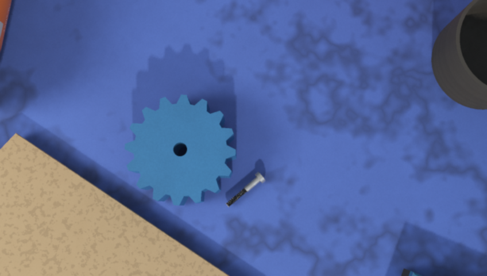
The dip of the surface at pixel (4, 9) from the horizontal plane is 83 degrees.
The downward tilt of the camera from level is 83 degrees.
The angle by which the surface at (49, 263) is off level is 21 degrees.
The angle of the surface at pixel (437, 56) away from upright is 1 degree.
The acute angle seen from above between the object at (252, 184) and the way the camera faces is 52 degrees.
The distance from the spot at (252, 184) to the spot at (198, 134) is 0.04 meters.
